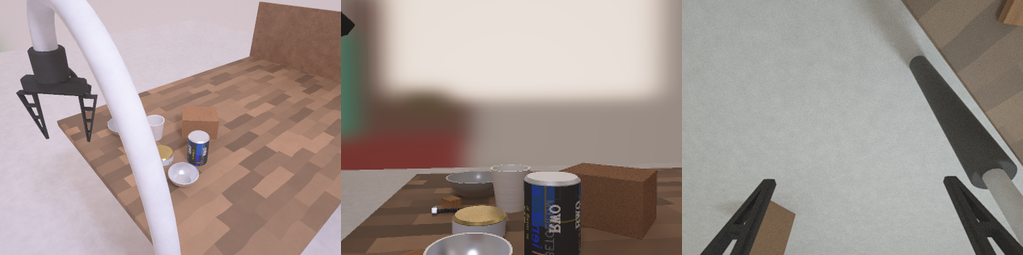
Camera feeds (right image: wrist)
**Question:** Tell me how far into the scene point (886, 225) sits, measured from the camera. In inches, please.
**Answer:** 72.2

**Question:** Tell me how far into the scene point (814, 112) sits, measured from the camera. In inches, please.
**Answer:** 47.0

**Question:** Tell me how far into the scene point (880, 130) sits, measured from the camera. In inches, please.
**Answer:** 49.1

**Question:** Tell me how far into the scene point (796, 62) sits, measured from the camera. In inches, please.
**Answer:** 40.6

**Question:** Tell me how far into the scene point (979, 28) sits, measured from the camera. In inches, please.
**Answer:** 11.4

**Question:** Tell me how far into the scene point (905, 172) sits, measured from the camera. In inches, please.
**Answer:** 56.6

